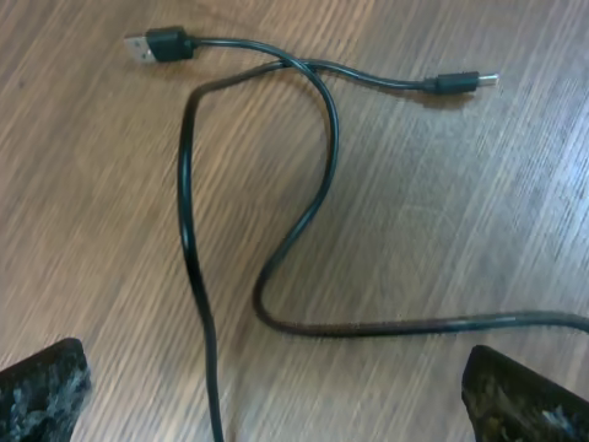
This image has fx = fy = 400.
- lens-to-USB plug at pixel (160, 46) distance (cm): 17.5
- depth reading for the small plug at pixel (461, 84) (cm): 16.8
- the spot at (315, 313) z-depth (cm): 15.5
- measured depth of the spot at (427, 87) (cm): 17.1
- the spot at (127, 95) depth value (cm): 17.9
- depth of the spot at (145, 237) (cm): 16.5
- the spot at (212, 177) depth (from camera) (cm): 16.9
